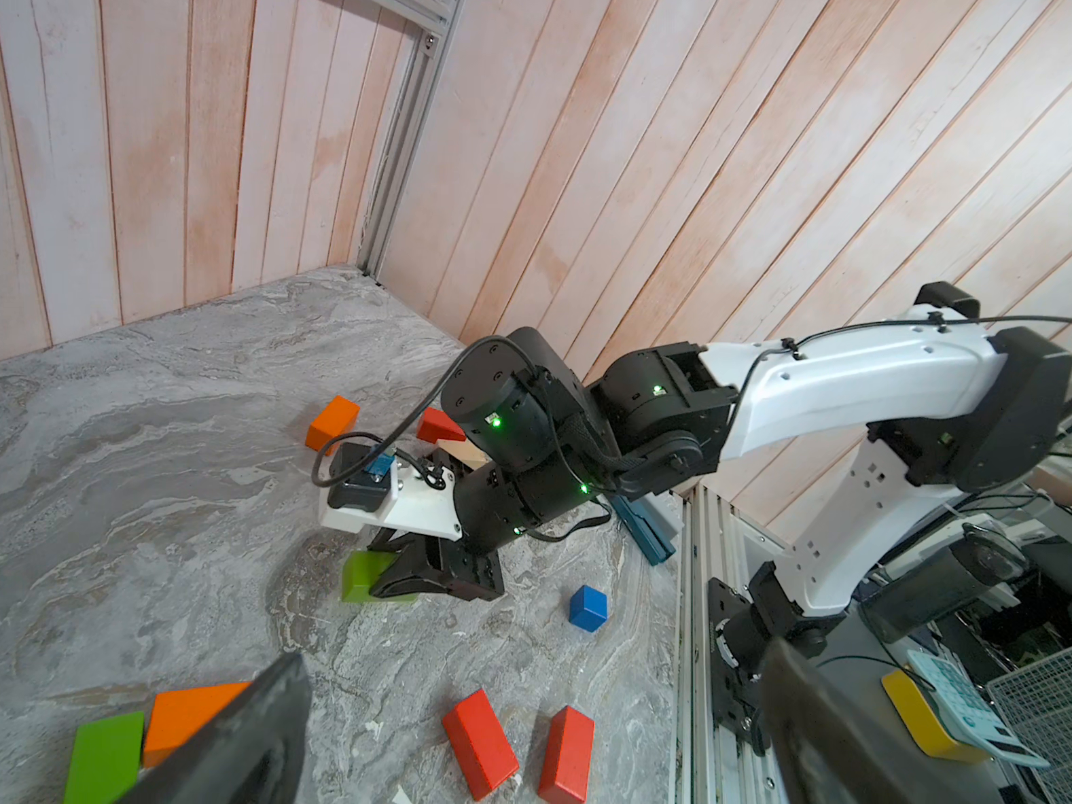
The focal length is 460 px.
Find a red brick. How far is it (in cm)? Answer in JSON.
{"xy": [475, 734], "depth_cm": 34.8}
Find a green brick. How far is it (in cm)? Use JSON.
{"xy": [109, 740], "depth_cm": 25.3}
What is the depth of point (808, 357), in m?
0.305
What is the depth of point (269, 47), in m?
0.476
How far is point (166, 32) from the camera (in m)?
0.388
